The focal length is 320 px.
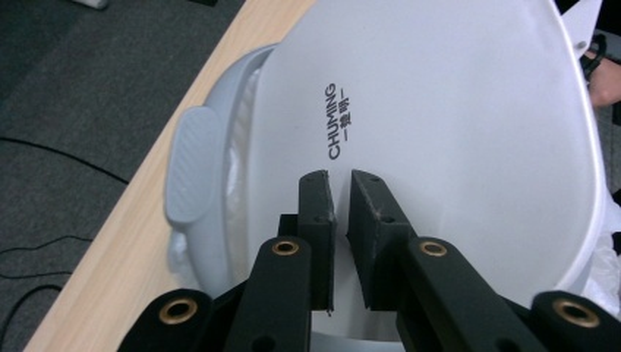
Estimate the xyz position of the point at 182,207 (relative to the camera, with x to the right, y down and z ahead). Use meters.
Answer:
(-0.063, 0.015, 0.155)

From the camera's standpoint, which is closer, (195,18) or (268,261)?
(268,261)

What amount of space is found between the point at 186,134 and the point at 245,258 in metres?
0.075

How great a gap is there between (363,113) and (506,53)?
59mm

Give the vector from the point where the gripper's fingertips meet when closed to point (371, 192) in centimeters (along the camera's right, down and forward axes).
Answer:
(0.8, -0.3, -1.9)

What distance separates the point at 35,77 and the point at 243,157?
1714mm

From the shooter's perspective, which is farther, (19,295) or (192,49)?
(192,49)

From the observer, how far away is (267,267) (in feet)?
0.214

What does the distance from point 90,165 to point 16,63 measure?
0.671m

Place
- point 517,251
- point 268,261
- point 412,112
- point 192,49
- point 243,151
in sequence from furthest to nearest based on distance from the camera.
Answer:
point 192,49 → point 243,151 → point 412,112 → point 517,251 → point 268,261

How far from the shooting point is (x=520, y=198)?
0.298ft

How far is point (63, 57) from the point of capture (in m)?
1.413

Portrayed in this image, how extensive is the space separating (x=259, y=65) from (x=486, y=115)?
0.139 meters

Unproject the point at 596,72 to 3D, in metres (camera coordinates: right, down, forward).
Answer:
(0.330, -0.119, 0.364)

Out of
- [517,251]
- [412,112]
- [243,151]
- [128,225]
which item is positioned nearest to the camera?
[517,251]

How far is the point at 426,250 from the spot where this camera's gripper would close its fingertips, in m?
0.045

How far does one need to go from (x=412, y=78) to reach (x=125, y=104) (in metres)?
1.454

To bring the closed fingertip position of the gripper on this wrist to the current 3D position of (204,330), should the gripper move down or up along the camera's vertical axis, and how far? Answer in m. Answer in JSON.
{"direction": "down", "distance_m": 0.018}

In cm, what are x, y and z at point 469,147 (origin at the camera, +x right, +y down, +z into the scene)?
(5.2, -0.9, 10.4)

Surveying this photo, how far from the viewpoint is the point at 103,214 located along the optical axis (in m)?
1.125

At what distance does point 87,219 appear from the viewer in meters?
1.119

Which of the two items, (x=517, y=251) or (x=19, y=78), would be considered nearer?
(x=517, y=251)

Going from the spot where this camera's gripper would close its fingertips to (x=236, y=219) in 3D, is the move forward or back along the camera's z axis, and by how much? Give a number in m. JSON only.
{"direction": "forward", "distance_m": 0.046}

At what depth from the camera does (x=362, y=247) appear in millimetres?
90

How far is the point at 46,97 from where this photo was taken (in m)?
1.327

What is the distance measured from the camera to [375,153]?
13.0 cm

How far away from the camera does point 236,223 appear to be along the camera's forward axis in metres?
0.158
